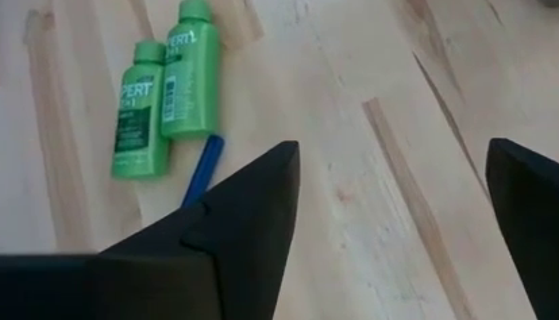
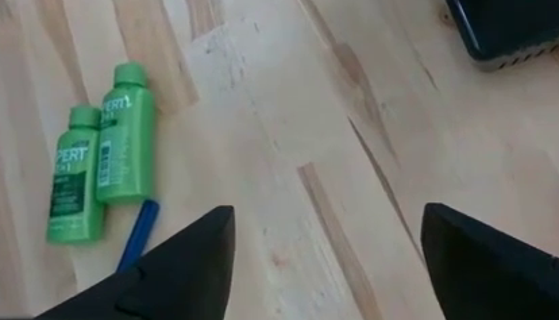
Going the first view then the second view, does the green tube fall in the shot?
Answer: Yes.
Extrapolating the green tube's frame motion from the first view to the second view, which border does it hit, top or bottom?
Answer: Bottom.
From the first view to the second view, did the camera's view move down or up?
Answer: Up.
